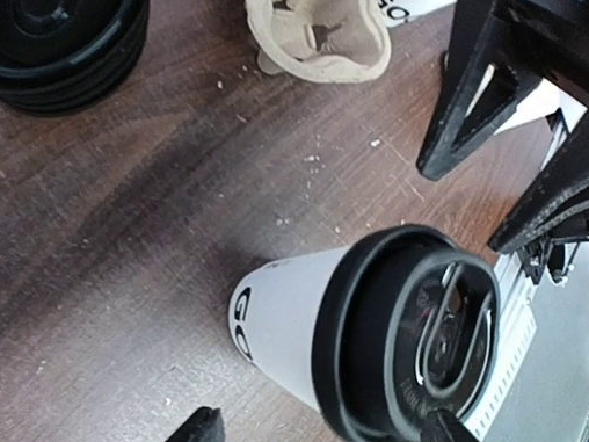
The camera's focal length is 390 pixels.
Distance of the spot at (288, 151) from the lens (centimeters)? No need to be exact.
Approx. 24 centimeters
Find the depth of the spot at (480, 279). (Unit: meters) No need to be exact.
Approx. 0.13 meters
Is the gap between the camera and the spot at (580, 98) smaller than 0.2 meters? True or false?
True
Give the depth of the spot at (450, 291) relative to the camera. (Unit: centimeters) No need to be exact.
Approx. 12 centimeters
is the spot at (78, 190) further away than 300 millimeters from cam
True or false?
False
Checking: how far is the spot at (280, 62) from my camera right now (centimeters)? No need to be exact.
Approx. 19 centimeters
